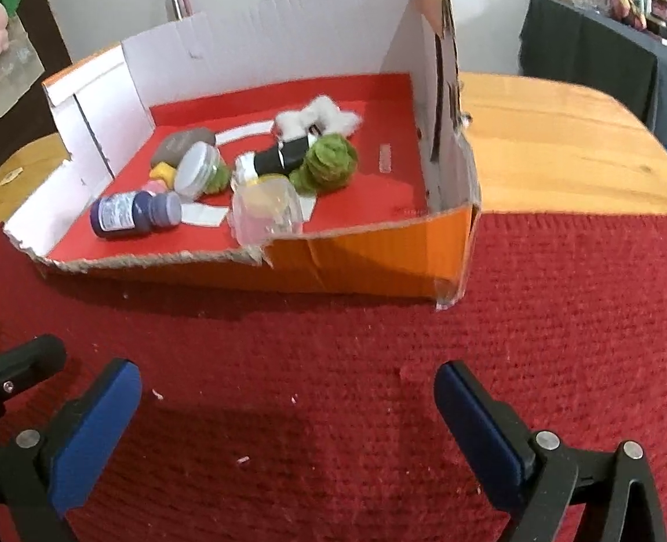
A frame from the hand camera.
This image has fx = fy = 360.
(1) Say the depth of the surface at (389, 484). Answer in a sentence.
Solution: Its depth is about 11.0 centimeters.
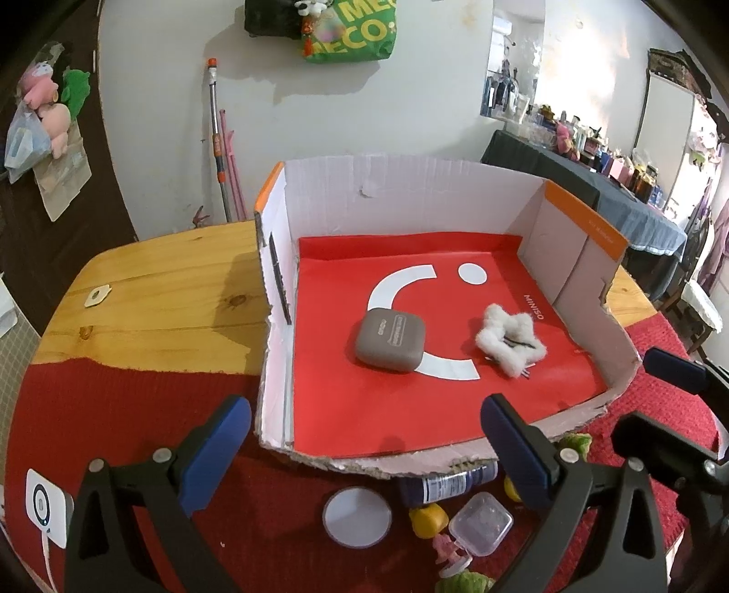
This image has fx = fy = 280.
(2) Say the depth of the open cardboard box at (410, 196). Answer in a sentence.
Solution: Its depth is about 25.1 centimeters.
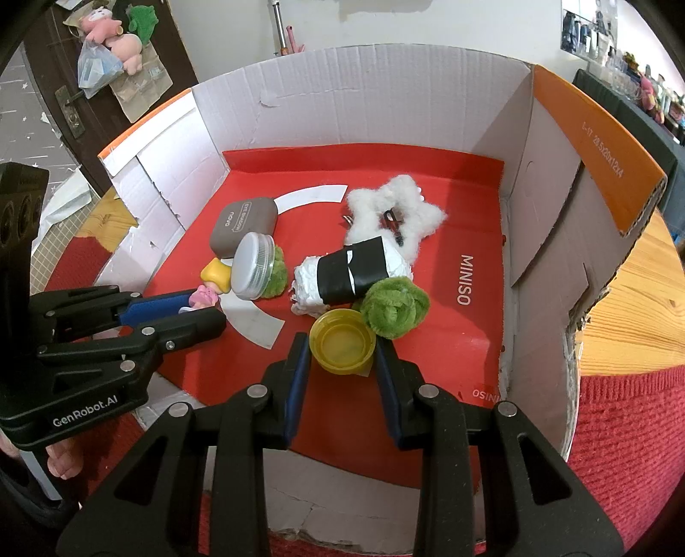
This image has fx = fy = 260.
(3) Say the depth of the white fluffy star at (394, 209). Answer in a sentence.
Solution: Its depth is about 16.4 centimeters.
